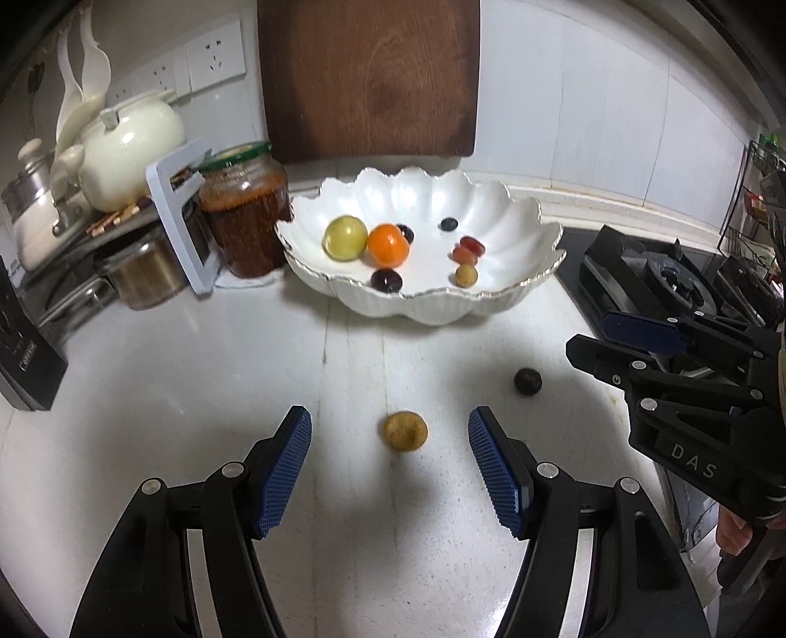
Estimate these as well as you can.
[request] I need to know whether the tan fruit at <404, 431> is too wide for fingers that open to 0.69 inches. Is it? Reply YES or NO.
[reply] YES
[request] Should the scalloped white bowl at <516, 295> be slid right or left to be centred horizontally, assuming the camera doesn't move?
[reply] Left
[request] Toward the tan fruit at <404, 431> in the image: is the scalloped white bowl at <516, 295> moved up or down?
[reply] Down
